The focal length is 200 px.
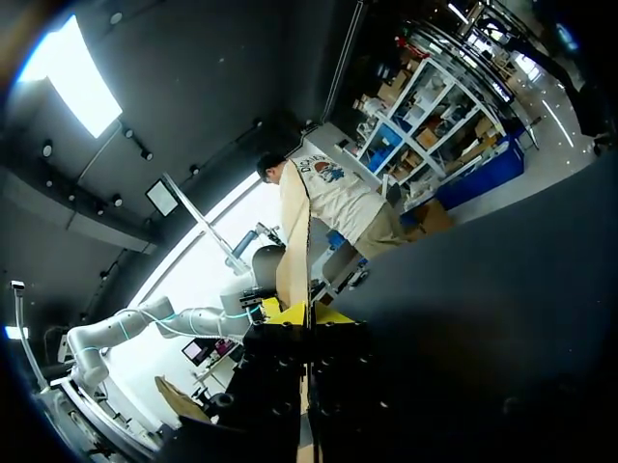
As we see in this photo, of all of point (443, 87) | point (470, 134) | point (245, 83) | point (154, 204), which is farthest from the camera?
point (245, 83)

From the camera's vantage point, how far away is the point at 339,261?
1838mm

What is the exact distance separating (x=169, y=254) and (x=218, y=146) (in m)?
2.122

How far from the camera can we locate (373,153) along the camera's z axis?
3.386 metres

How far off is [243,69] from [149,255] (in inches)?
138.60

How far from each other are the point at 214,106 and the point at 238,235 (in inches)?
84.69

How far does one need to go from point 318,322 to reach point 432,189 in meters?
2.760

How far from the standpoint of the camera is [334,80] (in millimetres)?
2833

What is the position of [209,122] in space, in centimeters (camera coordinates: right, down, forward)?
(-155.3, -165.8, 249.1)

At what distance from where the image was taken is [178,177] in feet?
9.352

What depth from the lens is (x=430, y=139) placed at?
205.8 cm

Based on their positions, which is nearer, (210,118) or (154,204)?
(154,204)

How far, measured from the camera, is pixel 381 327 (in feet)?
1.117

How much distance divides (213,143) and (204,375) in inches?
147.63

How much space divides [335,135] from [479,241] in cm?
398.6

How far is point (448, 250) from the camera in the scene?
0.341 metres

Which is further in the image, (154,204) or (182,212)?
(182,212)

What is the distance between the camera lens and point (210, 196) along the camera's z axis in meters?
3.261

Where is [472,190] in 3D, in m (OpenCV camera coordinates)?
(1.736, -0.447, 1.649)

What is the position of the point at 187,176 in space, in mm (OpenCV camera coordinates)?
(-2194, -995, 3046)

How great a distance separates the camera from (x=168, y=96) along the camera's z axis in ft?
5.094

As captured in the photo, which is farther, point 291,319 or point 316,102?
point 316,102

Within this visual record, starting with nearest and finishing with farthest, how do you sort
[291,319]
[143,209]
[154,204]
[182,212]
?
[291,319], [154,204], [143,209], [182,212]
